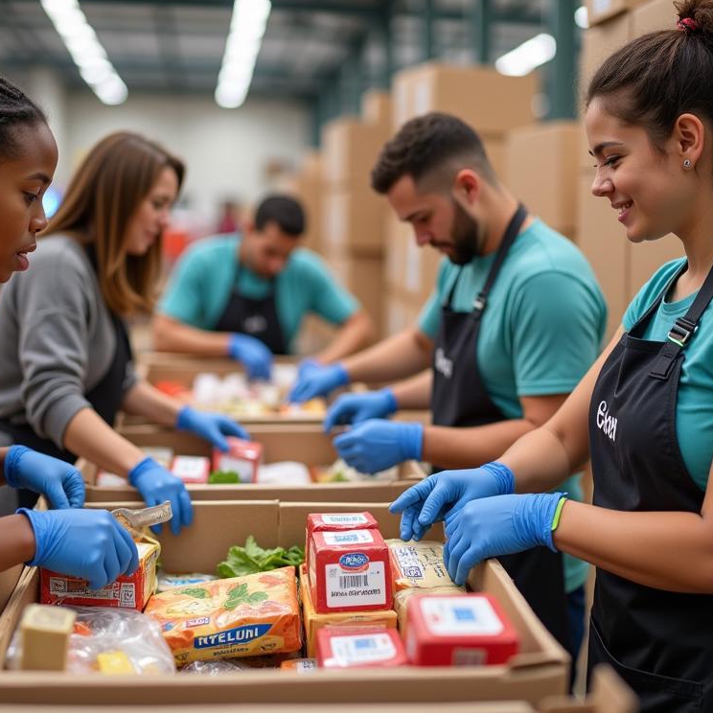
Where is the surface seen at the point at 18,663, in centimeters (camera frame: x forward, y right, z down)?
(119, -46, 42)

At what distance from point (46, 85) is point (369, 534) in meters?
15.8

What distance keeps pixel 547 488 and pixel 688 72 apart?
33.1 inches

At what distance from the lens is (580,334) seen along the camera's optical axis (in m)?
2.06

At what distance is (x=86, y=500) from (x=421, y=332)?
4.76 ft

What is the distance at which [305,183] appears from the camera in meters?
8.65

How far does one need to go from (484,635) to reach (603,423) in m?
0.53

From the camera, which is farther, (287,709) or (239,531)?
(239,531)

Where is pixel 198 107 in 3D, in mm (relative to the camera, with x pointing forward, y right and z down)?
(17722, -3256, -5139)

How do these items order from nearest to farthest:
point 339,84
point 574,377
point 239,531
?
point 239,531 < point 574,377 < point 339,84

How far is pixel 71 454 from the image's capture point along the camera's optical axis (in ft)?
8.04

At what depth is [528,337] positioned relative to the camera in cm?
208

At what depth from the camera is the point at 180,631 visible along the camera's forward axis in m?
1.40

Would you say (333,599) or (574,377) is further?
(574,377)

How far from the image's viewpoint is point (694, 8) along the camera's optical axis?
4.83 feet

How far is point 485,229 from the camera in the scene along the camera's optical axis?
231 cm

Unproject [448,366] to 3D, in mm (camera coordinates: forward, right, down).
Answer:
(2366, 247, 26)

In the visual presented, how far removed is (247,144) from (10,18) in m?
6.99

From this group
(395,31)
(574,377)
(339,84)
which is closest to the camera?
(574,377)

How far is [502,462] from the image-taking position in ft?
5.79

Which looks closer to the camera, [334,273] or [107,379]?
[107,379]

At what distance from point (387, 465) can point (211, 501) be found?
0.52m

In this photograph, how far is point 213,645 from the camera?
1.39 m
